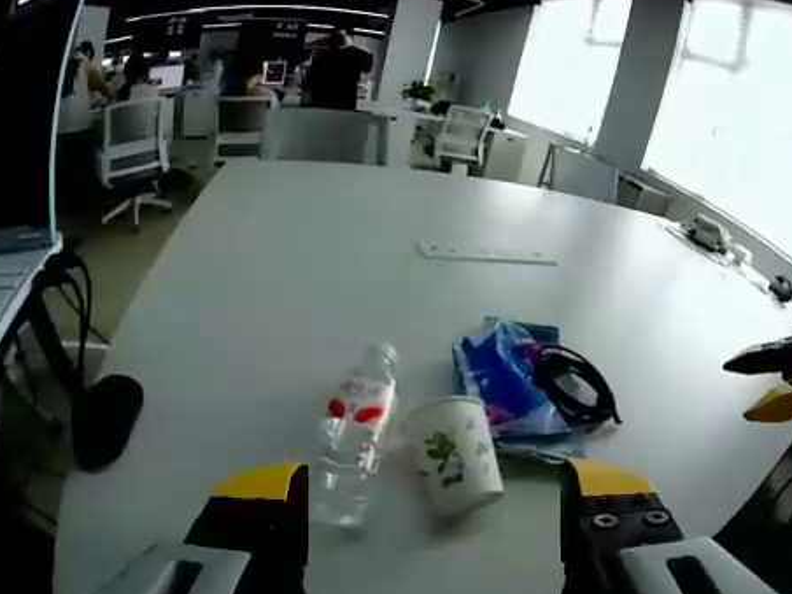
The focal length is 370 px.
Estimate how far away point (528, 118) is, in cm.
383.0
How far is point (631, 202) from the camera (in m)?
2.225
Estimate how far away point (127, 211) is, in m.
2.058
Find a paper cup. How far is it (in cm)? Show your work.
Position in the image: (445, 431)
Edge pixels: (418, 469), (492, 439)
Span in the image = sqrt((492 - 418)^2 + (469 - 439)^2) = 80 px
Real span ≈ 5.8 cm
Distance = focal length * real span / span in the image = 370 * 5.8 / 80 = 26.8 cm
